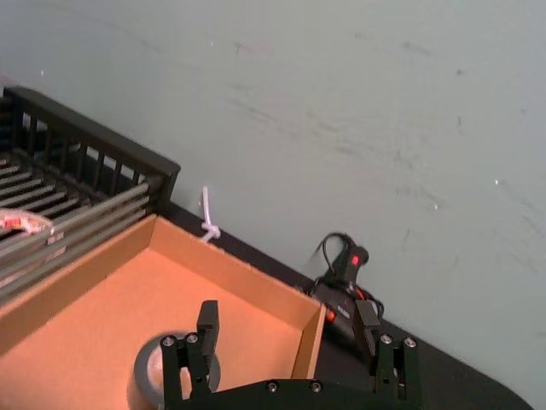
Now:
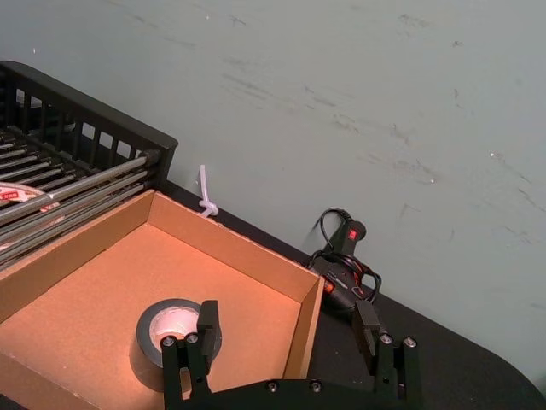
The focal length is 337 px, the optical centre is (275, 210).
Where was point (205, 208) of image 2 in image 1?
[207, 231]
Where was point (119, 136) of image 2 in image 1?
[123, 161]
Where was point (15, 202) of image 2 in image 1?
[18, 230]
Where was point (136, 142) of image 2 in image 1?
[138, 167]
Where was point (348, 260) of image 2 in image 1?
[350, 287]
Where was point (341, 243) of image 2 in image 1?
[343, 268]
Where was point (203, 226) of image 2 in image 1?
[204, 252]
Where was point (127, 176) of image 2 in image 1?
[129, 202]
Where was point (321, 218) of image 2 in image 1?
[323, 242]
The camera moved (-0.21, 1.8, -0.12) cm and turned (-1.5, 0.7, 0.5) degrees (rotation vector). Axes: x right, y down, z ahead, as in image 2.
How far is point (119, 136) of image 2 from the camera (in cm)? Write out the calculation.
In image 1: (123, 161)
Lens distortion: small
Corrected for the turn = (123, 161) rotated by (1.5, -0.7, -0.5) degrees = (117, 153)
Parallax in y = 153 − 136 = 17 px
Pixels from centre = 153 − 210 = -57 px
Depth = (focal length × move down − pixels from centre × move ahead) ÷ parallax = (337 × 1.8 − (-57) × (-0.12)) ÷ 17 = (606.6 − 6.84) ÷ 17 = 599.76 ÷ 17 = 35.3 cm
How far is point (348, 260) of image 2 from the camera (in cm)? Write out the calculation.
In image 1: (350, 287)
Lens distortion: small
Corrected for the turn = (350, 287) rotated by (1.5, -0.7, -0.5) degrees = (346, 277)
Parallax in y = 277 − 260 = 17 px
Pixels from centre = 277 − 210 = 67 px
Depth = (focal length × move down − pixels from centre × move ahead) ÷ parallax = (337 × 1.8 − 67 × (-0.12)) ÷ 17 = (606.6 − (-8.04)) ÷ 17 = 614.64 ÷ 17 = 36.2 cm
